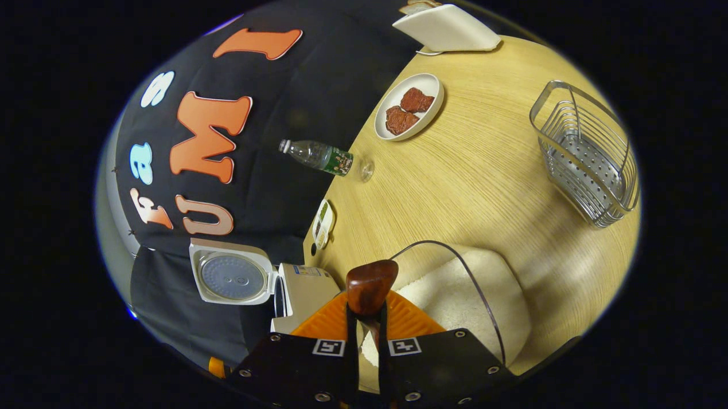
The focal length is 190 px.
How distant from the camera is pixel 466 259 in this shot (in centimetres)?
17.7

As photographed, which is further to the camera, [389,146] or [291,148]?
[389,146]

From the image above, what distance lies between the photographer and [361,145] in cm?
54.8

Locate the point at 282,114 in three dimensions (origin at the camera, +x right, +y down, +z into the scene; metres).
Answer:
(-0.265, -0.333, 0.492)

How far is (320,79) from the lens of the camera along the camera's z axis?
0.443 m

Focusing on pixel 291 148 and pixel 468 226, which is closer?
pixel 468 226

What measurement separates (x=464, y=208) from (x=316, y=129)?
548 mm

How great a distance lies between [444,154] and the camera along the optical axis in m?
0.263

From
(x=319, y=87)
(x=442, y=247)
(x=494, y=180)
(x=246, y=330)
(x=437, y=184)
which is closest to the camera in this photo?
(x=494, y=180)

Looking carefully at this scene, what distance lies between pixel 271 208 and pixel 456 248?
740 millimetres

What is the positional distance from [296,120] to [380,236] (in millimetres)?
491

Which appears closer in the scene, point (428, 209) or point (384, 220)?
point (428, 209)

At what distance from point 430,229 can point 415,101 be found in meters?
0.298

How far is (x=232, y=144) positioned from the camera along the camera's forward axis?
48.8cm

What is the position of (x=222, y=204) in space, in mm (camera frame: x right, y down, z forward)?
(-599, -4, 615)

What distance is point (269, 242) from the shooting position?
0.844 metres

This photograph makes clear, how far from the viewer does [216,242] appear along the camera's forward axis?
328 millimetres

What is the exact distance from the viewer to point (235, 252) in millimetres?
350

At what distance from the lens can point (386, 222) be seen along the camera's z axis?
0.360 meters

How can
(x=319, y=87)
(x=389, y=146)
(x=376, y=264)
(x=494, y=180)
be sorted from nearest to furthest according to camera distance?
(x=376, y=264) < (x=494, y=180) < (x=389, y=146) < (x=319, y=87)

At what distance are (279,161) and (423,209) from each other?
0.549 meters

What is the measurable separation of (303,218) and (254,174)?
0.332 metres

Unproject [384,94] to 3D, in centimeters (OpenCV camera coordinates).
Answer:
(6.9, -42.3, 51.5)
